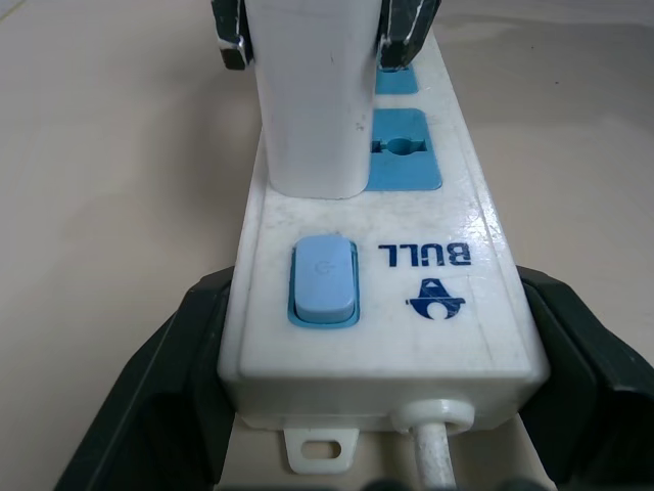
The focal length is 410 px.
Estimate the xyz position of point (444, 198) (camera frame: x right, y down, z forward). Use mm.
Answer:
(26, -11, 91)

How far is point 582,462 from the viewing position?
0.066 m

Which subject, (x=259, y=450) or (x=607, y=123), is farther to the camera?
(x=607, y=123)

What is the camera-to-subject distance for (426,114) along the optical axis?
0.113m

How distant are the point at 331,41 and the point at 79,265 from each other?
0.323ft

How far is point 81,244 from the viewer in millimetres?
122

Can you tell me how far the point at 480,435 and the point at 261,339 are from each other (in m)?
0.056

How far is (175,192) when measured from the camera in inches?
5.34

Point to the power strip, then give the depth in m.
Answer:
(409, 297), 0.075 m

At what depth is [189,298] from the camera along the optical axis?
79mm

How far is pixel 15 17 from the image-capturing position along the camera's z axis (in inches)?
8.68

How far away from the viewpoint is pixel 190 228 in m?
0.125

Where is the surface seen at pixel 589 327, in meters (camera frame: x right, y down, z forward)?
(0.045, 0.014, 0.068)

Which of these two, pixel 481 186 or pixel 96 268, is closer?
pixel 481 186

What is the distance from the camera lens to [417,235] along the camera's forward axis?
84mm

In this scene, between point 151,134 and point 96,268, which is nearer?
point 96,268

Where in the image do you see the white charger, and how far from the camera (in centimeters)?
(311, 102), 7.5 centimeters

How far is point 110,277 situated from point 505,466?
11.1 centimetres
